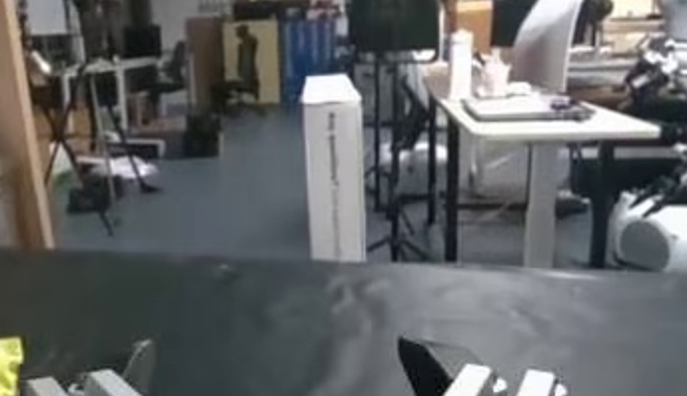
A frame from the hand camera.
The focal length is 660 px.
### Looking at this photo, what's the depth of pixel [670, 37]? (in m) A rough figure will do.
roughly 2.7 m

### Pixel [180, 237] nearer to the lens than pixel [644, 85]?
no

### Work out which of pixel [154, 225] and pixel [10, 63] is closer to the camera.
pixel [10, 63]

